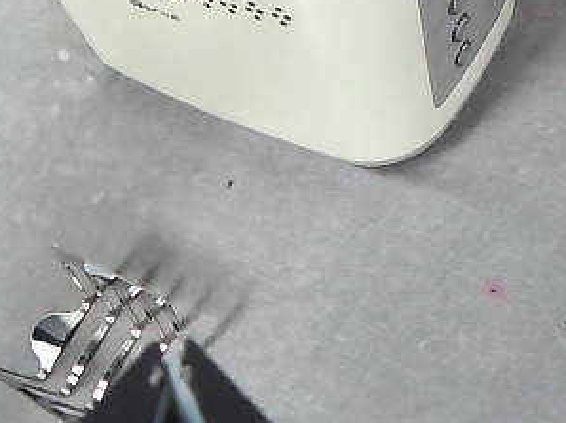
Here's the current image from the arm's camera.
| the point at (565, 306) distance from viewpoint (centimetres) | 43.2 |
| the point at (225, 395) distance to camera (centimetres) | 10.9 |
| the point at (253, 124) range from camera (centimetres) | 48.7 |
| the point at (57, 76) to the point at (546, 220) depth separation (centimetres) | 11.8 |
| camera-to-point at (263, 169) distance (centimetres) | 50.2 |
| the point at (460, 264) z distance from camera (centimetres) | 45.1 |
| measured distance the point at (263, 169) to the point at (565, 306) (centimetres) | 17.5 |
